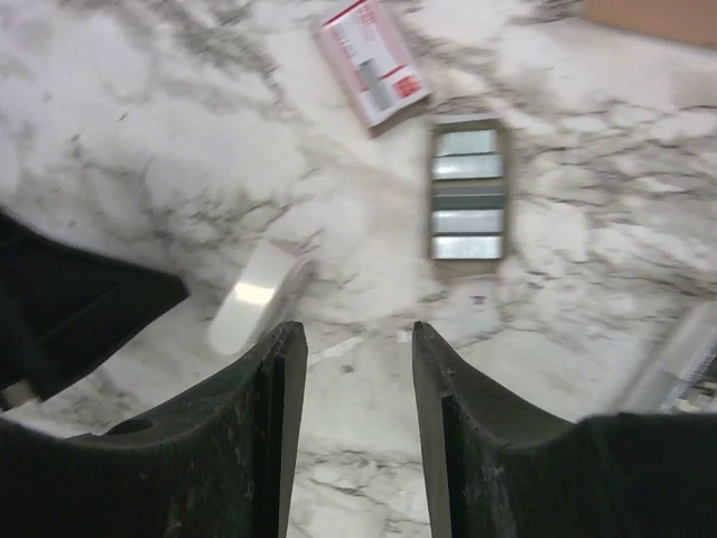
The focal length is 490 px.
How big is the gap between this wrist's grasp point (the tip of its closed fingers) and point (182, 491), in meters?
0.095

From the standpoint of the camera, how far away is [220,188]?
0.292 metres

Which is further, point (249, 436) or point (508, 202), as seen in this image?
point (508, 202)

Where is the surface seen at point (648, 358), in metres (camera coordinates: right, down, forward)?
(0.153, 0.047, 0.249)

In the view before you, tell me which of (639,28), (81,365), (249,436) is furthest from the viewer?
(639,28)

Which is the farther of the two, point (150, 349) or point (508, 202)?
point (150, 349)

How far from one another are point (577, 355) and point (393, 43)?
19.2 cm

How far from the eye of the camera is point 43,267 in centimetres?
20.7

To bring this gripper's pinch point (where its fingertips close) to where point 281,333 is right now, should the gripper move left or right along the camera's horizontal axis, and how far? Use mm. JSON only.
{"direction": "left", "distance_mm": 21}

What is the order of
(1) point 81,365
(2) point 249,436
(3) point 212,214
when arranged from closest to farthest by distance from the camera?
(2) point 249,436, (1) point 81,365, (3) point 212,214

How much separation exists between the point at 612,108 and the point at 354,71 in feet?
0.447

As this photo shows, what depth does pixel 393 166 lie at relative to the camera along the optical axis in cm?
27.1

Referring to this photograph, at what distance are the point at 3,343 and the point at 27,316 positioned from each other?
18 millimetres

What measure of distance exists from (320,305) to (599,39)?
0.207m

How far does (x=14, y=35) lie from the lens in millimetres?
315

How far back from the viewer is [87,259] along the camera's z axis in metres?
0.220

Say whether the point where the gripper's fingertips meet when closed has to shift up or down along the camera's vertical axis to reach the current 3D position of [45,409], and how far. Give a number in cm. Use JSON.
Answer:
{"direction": "down", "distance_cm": 7.2}

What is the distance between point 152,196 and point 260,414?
24.6 centimetres

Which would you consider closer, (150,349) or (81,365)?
(81,365)

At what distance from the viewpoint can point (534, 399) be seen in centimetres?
26.1

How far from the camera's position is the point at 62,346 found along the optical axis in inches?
8.35

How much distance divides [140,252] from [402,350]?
0.563 feet

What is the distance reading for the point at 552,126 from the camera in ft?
0.833

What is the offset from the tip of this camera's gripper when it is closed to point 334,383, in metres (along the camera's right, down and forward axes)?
(-0.014, 0.047, 0.133)

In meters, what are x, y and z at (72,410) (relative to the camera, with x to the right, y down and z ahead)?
(-0.184, 0.091, 0.317)

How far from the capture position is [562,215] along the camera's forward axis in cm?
25.5

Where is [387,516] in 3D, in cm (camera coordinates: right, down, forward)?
(1.7, 14.3, 27.9)
